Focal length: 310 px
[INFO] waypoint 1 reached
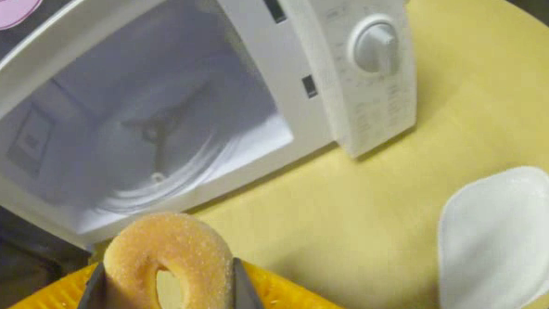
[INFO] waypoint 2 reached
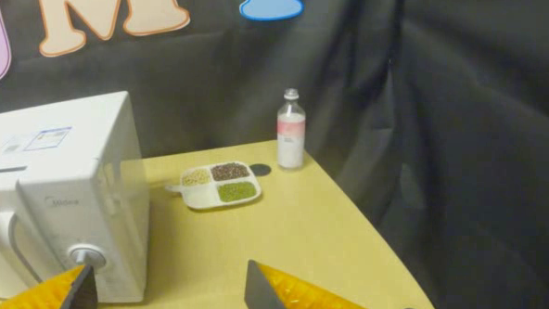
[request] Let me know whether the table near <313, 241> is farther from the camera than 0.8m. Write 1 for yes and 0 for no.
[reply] 0
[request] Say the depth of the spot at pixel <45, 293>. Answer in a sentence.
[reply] Along the camera's viewing axis, the spot at pixel <45, 293> is 0.083m out.
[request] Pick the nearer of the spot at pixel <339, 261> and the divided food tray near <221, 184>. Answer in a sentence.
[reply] Between the spot at pixel <339, 261> and the divided food tray near <221, 184>, the one closer to the camera is the spot at pixel <339, 261>.
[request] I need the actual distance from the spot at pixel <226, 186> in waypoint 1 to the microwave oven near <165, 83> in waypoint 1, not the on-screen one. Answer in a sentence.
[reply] The 3D distance between the spot at pixel <226, 186> in waypoint 1 and the microwave oven near <165, 83> in waypoint 1 comes to 0.209m.
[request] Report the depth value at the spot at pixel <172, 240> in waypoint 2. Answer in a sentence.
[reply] The scene depth at the spot at pixel <172, 240> in waypoint 2 is 0.447m.
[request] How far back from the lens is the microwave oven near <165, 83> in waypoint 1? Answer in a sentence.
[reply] The distance between the lens and the microwave oven near <165, 83> in waypoint 1 is 0.390m.
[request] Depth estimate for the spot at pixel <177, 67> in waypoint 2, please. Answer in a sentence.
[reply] The scene depth at the spot at pixel <177, 67> in waypoint 2 is 0.612m.
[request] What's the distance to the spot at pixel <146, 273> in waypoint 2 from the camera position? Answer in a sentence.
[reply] The spot at pixel <146, 273> in waypoint 2 is at a depth of 0.377m.
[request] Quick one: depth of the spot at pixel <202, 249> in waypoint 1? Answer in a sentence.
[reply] The distance from the camera to the spot at pixel <202, 249> in waypoint 1 is 0.130m.
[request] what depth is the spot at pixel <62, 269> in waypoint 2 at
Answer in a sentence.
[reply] The spot at pixel <62, 269> in waypoint 2 is at a depth of 0.242m.
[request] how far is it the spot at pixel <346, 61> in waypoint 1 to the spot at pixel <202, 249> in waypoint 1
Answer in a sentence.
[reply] The distance of the spot at pixel <346, 61> in waypoint 1 from the spot at pixel <202, 249> in waypoint 1 is about 0.158m.
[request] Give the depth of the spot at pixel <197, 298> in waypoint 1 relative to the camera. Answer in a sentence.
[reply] Along the camera's viewing axis, the spot at pixel <197, 298> in waypoint 1 is 0.115m out.
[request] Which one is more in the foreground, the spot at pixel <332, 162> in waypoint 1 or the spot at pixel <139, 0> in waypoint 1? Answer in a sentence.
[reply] Depth-wise, of the spot at pixel <332, 162> in waypoint 1 and the spot at pixel <139, 0> in waypoint 1, the nearer is the spot at pixel <139, 0> in waypoint 1.
